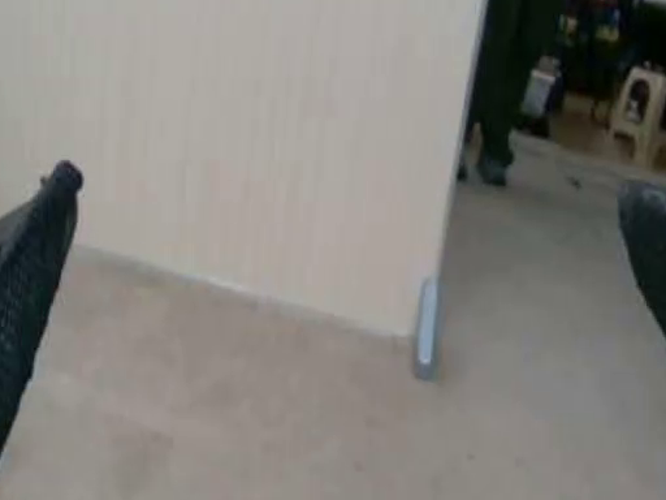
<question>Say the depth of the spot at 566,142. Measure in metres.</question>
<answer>Close to 3.91 m.</answer>
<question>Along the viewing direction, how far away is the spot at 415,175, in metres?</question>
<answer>Around 1.28 m.</answer>
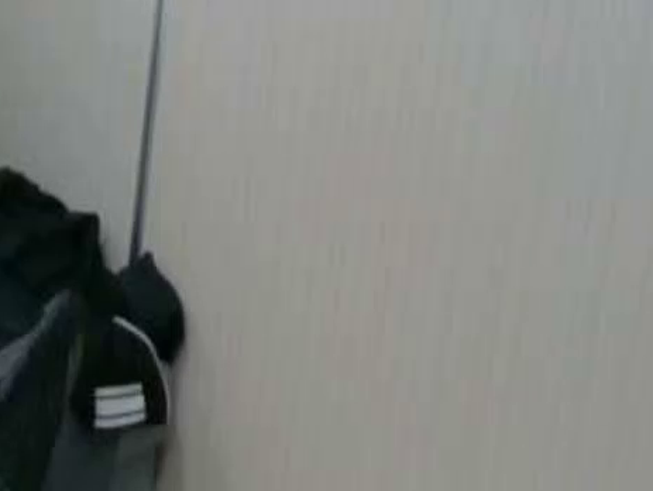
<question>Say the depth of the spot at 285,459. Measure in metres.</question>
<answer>Close to 1.03 m.</answer>
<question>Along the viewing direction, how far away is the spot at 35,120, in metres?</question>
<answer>Around 1.30 m.</answer>
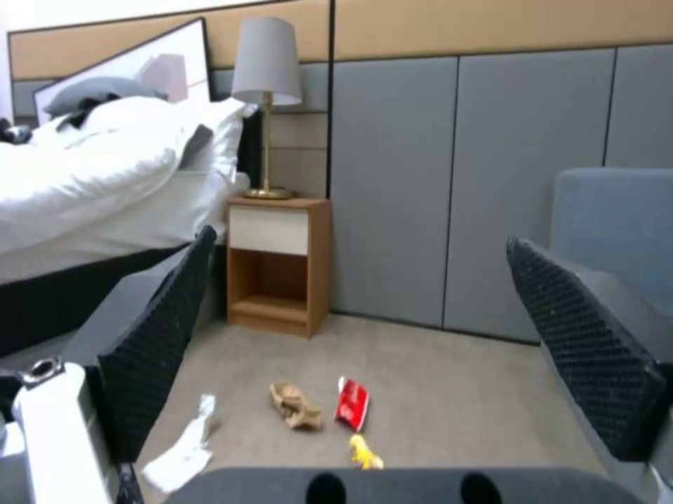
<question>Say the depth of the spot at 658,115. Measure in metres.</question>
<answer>Close to 1.22 m.</answer>
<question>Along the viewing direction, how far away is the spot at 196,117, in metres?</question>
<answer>Around 1.37 m.</answer>
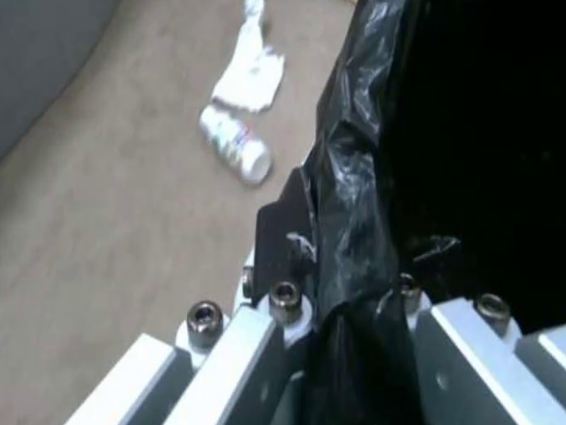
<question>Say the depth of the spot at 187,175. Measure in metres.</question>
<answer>Close to 0.63 m.</answer>
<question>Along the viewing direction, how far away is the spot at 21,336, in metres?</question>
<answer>Around 0.51 m.</answer>
